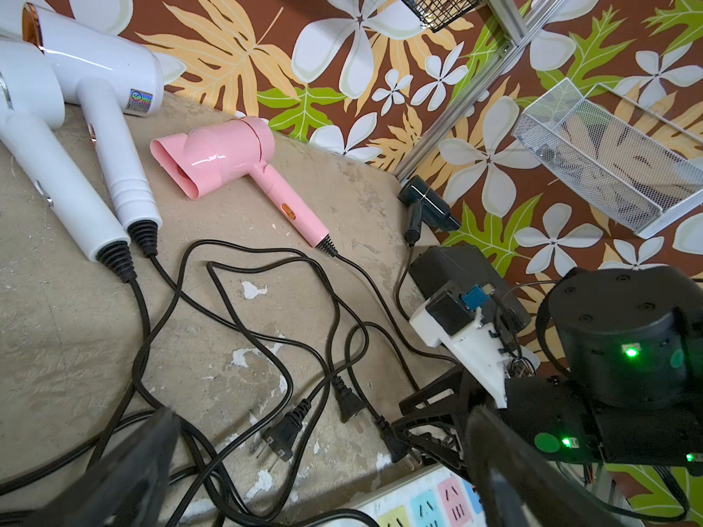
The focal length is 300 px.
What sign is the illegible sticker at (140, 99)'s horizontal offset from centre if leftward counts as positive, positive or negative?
Positive

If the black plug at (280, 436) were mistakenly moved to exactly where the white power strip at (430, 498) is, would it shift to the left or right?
Right

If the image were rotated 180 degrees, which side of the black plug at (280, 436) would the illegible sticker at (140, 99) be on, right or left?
Right

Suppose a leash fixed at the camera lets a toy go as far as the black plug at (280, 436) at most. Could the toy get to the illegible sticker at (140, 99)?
No

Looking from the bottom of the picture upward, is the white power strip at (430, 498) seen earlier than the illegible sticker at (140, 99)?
Yes

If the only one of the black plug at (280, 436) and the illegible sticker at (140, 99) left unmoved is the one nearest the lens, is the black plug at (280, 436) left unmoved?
Yes

